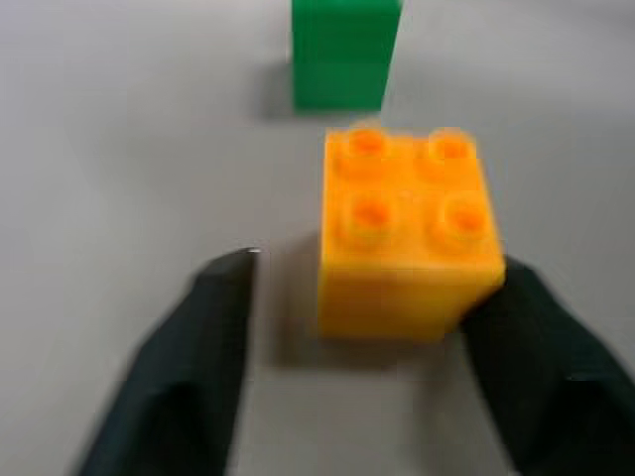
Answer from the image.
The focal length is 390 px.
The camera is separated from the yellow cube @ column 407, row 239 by 7.5cm.
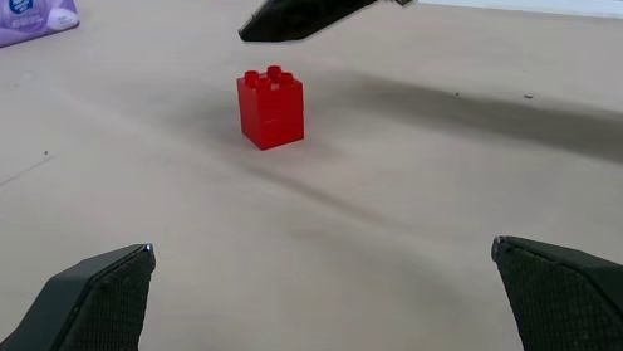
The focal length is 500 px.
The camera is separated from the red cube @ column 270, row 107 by 29.1cm.
